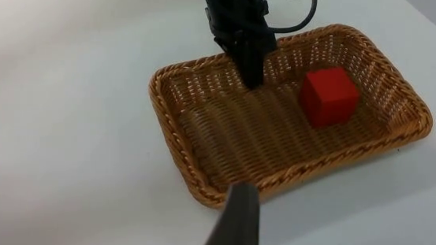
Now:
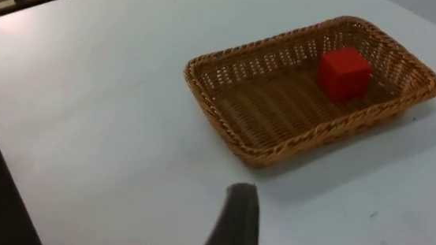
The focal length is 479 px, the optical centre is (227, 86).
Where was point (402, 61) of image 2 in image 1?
[394, 88]
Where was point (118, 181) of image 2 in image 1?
[67, 204]
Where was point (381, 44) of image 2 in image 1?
[373, 63]
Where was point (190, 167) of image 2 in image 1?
[147, 193]
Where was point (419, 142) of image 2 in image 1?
[398, 183]
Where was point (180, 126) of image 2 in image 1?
[142, 138]
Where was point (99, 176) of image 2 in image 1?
[47, 196]
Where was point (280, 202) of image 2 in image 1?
hidden
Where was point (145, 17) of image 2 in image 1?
out of view
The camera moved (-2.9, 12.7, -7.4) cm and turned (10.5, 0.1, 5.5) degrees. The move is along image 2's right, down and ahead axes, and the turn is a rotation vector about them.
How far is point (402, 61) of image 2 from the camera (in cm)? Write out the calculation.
In image 1: (394, 88)
Lens distortion: small
Without the rotation = (394, 88) rotated by (-10.5, -0.1, -5.5) degrees = (399, 160)
Shift in y = 160 - 61 = 99 px
Pixels from centre = 160 - 86 = 74 px
Depth = (focal length · move down - pixels from centre · move ahead) / shift = (479 · 12.7 - 74 · (-7.4)) / 99 = (6083.3 - (-547.6)) / 99 = 6630.9 / 99 = 67.0 cm
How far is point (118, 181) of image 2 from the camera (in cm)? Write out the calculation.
In image 1: (67, 204)
Lens distortion: small
Without the rotation = (67, 204) rotated by (-10.5, -0.1, -5.5) degrees = (72, 319)
Shift in y = 319 - 181 = 138 px
Pixels from centre = 319 - 86 = 233 px
Depth = (focal length · move down - pixels from centre · move ahead) / shift = (479 · 12.7 - 233 · (-7.4)) / 138 = (6083.3 - (-1724.2)) / 138 = 7807.5 / 138 = 56.6 cm
